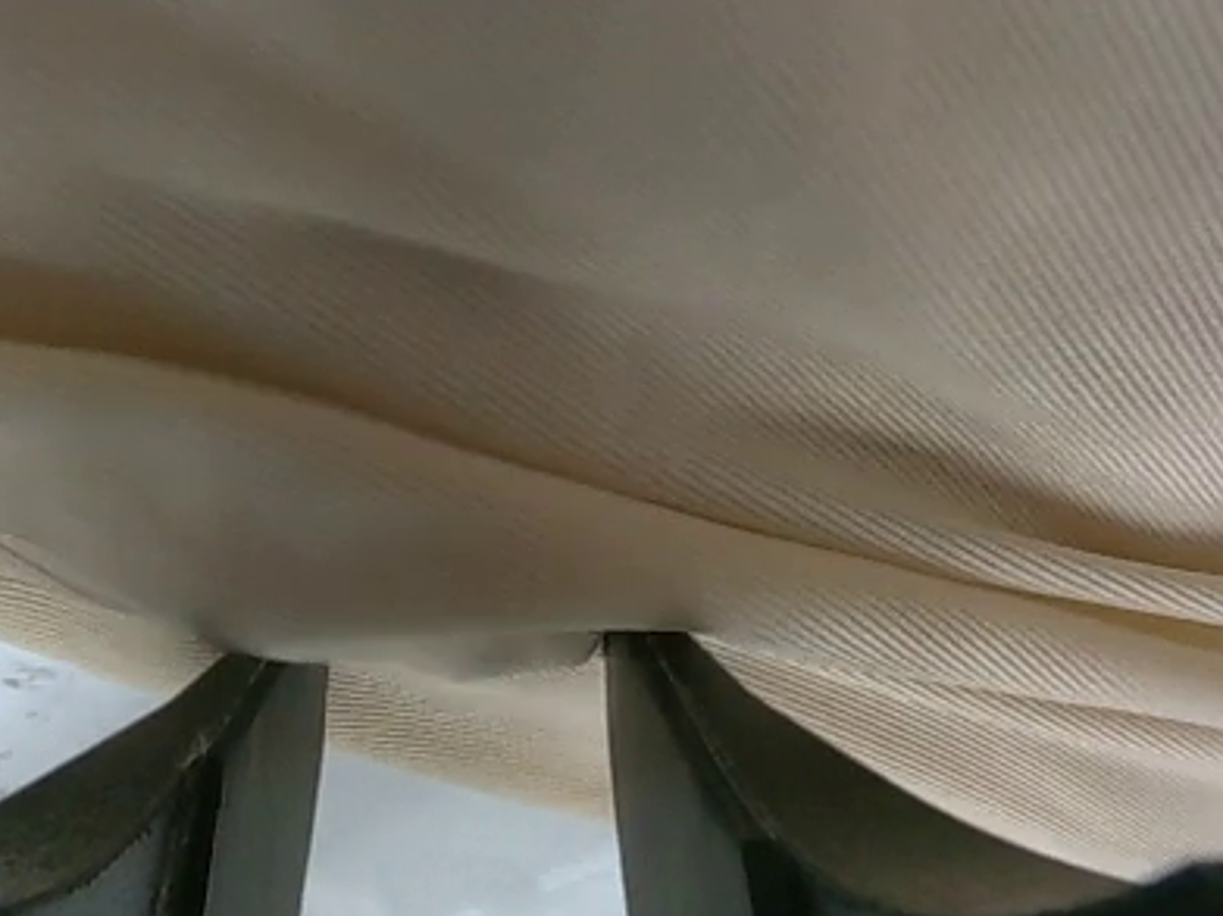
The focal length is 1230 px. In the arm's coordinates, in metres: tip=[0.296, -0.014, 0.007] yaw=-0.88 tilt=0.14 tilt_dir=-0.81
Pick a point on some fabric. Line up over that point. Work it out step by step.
Fabric: pixel (411, 195)
Going straight down, the gripper lands at: (454, 619)
Gap right in the image ~ -0.002 m
Gap up in the image ~ 0.065 m
Image right, in the arm's axes = (cos(yaw), sin(yaw)) = (cos(-0.88), sin(-0.88)) = (0.637, -0.771)
Image up, in the arm's axes = (-sin(yaw), cos(yaw)) = (0.771, 0.637)
Move = gap right * image right + gap up * image up = -0.002 * (0.637, -0.771) + 0.065 * (0.771, 0.637) = (0.049, 0.043) m
New position = tip + move = (0.296, -0.014) + (0.049, 0.043) = (0.345, 0.029) m
Length of the move = sqrt(0.049**2 + 0.043**2) = 0.065 m
Lined up before the move (within 0.02 m)? 0.065 >= 0.02, so no
